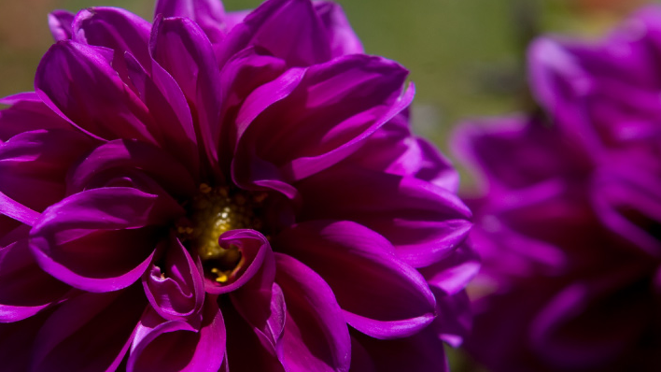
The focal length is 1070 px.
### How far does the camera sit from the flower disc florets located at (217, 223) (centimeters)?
19.9

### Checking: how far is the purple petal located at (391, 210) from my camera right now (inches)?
7.3

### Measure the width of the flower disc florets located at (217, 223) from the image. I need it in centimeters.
1.4

